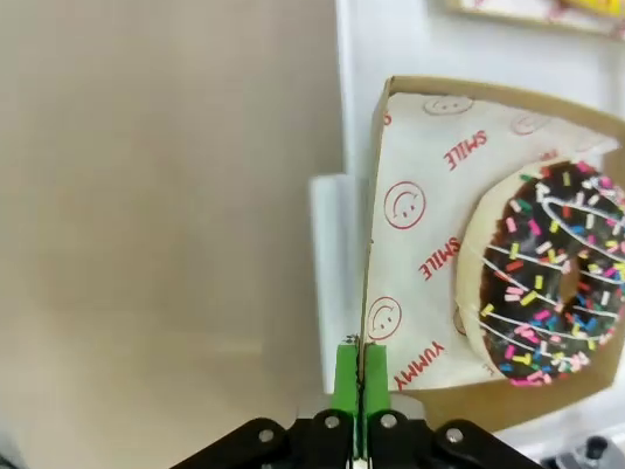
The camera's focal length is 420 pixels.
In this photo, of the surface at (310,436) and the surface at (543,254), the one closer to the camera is the surface at (310,436).
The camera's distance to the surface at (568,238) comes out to 148 mm.
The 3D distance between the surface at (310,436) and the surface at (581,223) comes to 133 mm.
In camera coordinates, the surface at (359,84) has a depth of 175 mm.
